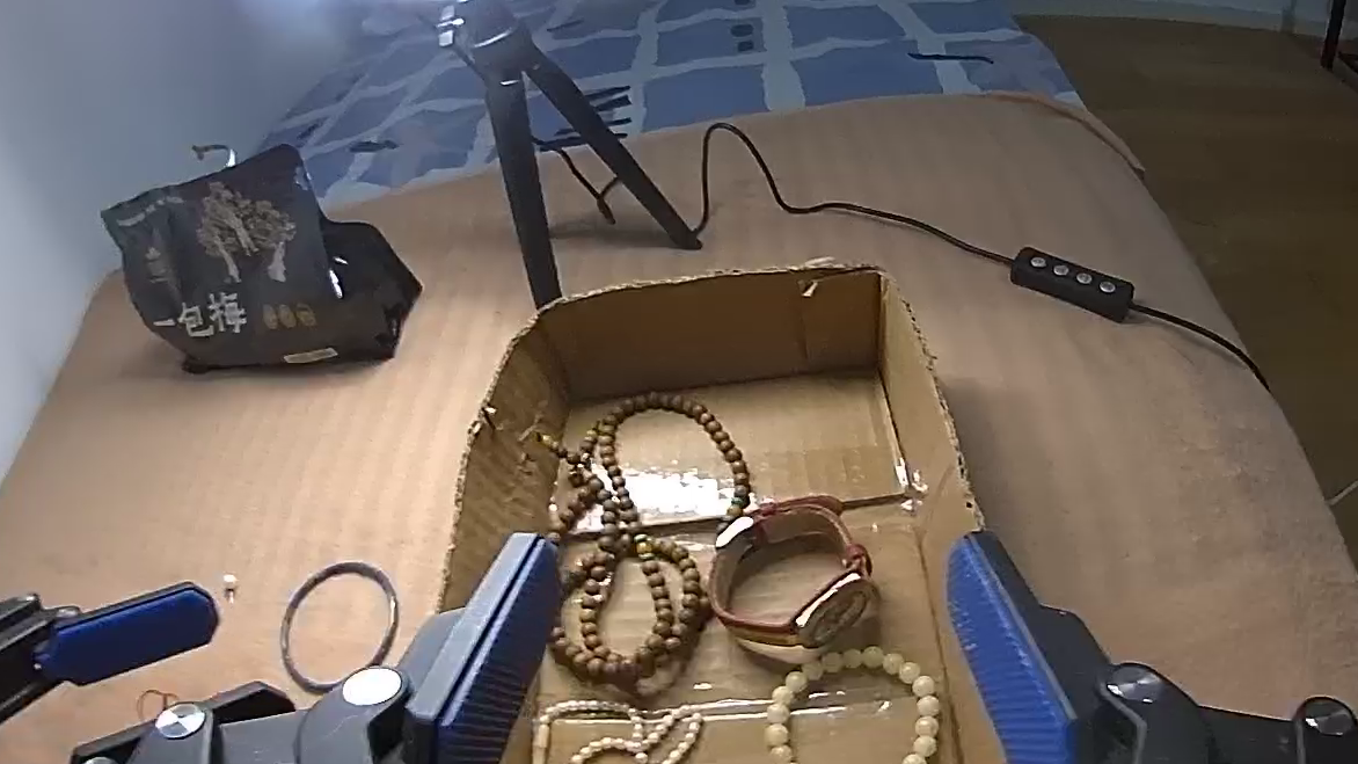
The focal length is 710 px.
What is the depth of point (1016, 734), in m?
0.080
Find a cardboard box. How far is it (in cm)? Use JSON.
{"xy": [810, 364], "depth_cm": 33.4}
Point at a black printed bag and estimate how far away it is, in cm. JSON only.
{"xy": [236, 270], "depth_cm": 37.0}
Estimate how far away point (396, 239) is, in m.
0.498
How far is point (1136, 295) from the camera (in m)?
0.356
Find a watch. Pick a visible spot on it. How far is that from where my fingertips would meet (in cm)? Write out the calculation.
Where the fingertips would meet: pixel (759, 554), depth ~ 12.9 cm
Watch: pixel (783, 521), depth ~ 26.9 cm
Forward = object depth - fingertip depth = 26.9 - 12.9 = 14.0 cm
Right of the fingertips ~ 1.1 cm
Down from the fingertips ~ 2.6 cm
Straight-line distance = sqrt(forward**2 + right**2 + down**2) = sqrt(14.0**2 + 1.1**2 + 2.6**2) = 14.3 cm
